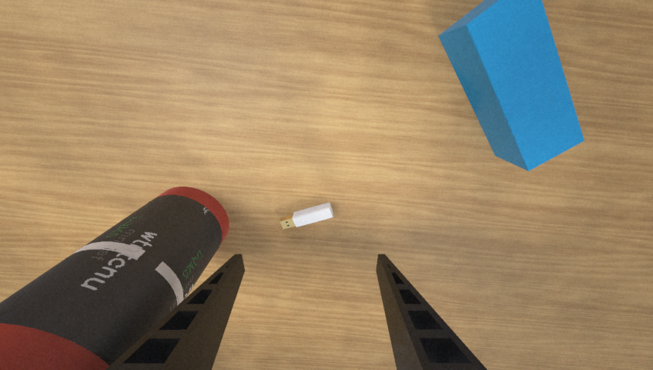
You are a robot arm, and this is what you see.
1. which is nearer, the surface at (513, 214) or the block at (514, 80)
block at (514, 80)
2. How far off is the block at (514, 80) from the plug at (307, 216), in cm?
15.5
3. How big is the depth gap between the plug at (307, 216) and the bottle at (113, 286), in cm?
7.9
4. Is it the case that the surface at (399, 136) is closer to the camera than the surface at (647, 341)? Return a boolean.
true
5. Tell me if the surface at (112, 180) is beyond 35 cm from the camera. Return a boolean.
false
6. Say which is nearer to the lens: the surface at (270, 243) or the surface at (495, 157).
surface at (495, 157)
